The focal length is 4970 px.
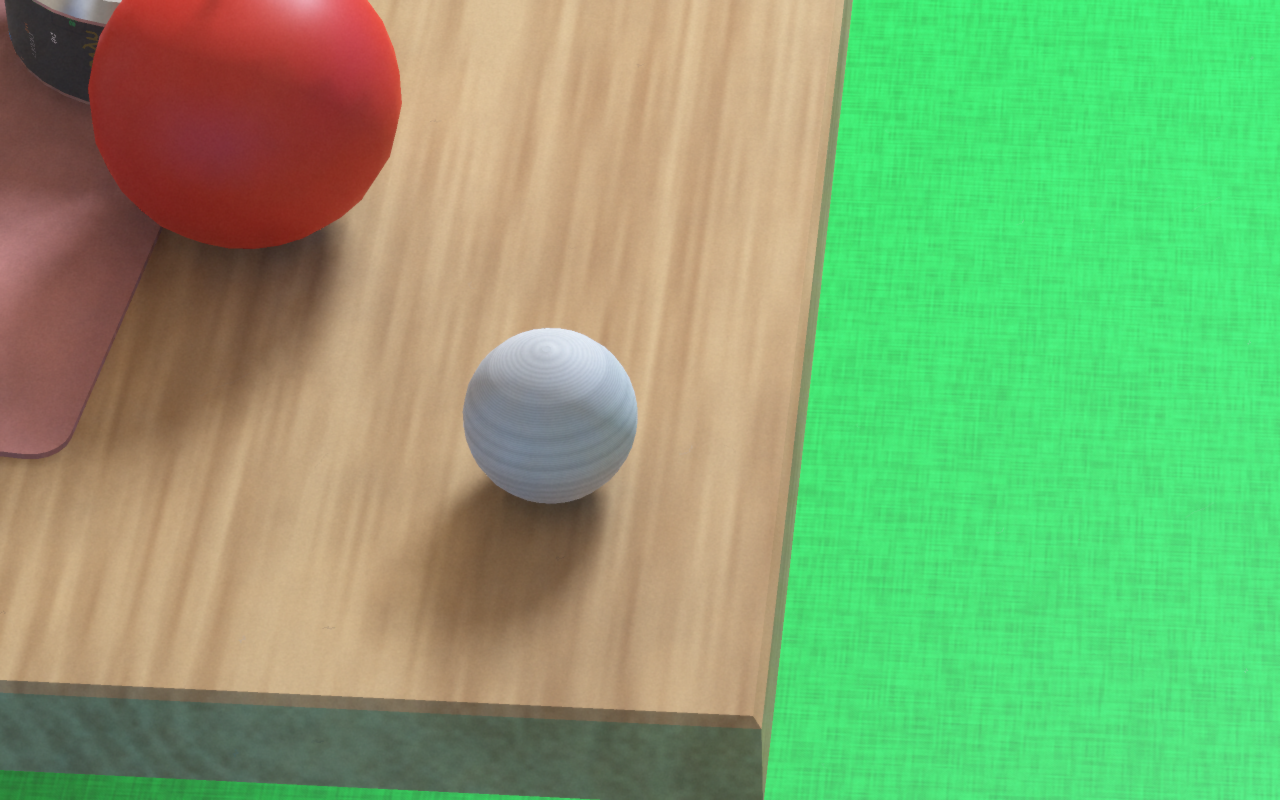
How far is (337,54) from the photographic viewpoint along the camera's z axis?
46.20 inches

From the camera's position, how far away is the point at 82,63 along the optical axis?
4.074 feet

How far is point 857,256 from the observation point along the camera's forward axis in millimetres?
2214

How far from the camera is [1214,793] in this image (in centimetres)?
195.6

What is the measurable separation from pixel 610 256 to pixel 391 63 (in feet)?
0.234

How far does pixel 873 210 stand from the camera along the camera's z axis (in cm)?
223.9

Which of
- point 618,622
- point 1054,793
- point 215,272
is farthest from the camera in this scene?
point 1054,793

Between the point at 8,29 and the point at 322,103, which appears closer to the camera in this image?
the point at 322,103

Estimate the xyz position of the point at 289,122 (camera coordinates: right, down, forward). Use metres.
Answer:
(-0.082, -0.065, 1.167)

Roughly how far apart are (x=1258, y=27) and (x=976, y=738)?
49.3 cm

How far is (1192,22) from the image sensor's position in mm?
2338

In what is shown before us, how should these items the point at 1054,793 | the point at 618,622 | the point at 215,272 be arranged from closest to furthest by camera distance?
1. the point at 618,622
2. the point at 215,272
3. the point at 1054,793

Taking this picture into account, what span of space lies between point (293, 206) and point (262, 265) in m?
0.034

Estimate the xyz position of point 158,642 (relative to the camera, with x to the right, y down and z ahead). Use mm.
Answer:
(-107, 54, 1109)

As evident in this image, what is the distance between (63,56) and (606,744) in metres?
0.260

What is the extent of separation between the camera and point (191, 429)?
116.4 cm

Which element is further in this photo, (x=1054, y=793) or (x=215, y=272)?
(x=1054, y=793)

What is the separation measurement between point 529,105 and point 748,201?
0.068 m

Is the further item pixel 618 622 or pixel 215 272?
pixel 215 272

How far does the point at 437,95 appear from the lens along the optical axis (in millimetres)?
1258

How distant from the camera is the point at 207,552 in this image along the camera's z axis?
113.1 cm

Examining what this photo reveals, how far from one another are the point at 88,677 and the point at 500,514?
10.4cm

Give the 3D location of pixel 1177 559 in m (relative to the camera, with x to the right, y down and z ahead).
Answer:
(0.222, 0.066, 2.058)
